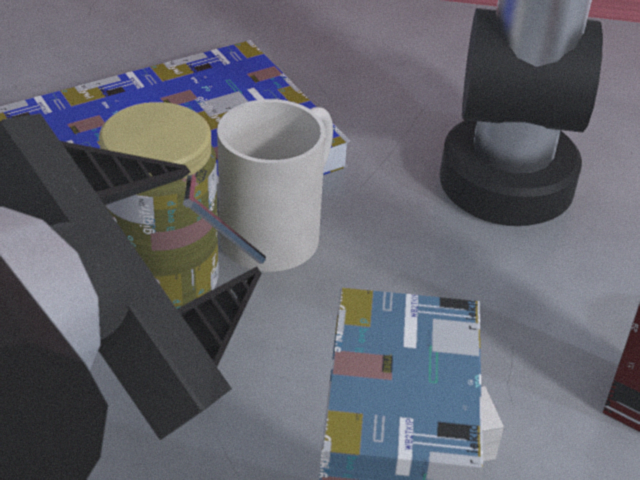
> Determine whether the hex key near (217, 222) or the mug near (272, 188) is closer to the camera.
The hex key.
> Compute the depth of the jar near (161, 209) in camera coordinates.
About 64.5 cm.
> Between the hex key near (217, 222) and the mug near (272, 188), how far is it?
About 11.7 cm.
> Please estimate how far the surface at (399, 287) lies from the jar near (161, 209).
About 18.1 cm.
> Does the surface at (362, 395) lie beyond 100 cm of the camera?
No.
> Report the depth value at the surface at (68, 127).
About 81.3 cm.
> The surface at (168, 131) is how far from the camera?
About 65.2 cm.
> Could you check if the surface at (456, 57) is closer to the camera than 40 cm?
No.
